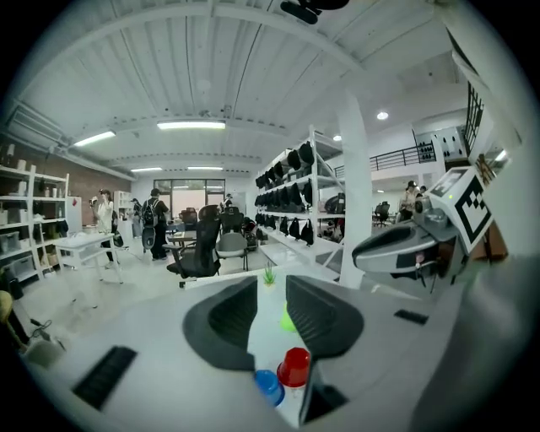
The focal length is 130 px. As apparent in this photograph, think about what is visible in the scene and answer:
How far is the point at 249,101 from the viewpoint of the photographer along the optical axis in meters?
1.706

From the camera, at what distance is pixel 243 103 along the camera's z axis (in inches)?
68.35

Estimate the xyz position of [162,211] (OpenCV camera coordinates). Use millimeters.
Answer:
(-2238, -78, 2169)

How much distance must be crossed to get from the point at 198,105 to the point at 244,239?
2.399 meters

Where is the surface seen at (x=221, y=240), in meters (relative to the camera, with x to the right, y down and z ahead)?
(-0.663, 0.337, 1.634)

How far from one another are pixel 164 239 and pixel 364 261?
10.769 ft

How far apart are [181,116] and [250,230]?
121.24 inches

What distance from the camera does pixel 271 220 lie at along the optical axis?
7.322 ft

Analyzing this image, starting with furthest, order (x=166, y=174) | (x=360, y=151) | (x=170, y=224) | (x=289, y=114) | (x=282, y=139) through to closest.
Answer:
(x=166, y=174)
(x=282, y=139)
(x=170, y=224)
(x=289, y=114)
(x=360, y=151)

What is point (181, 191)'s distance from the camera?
4682mm

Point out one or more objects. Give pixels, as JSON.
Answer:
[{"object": "green cup", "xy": [288, 321]}, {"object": "red cup", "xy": [294, 368]}, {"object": "blue cup", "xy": [268, 386]}]

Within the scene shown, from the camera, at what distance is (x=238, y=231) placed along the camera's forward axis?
2777 mm

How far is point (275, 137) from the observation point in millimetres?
3020

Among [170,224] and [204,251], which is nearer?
[204,251]

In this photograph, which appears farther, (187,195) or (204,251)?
(187,195)

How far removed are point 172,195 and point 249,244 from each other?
13.570 ft

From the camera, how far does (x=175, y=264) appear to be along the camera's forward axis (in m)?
1.220

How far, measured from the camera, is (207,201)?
5053 millimetres
